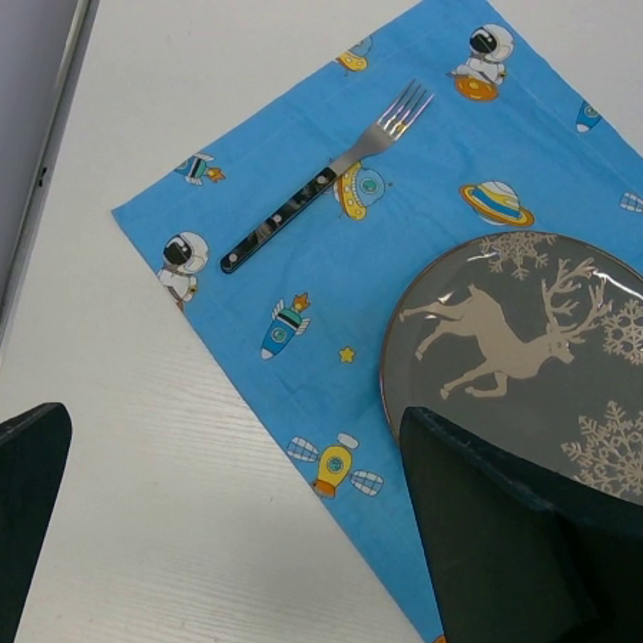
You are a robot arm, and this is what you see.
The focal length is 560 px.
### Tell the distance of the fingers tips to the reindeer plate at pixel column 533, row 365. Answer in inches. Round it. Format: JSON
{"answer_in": 12}

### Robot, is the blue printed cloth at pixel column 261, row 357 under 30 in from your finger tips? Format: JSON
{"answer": true}

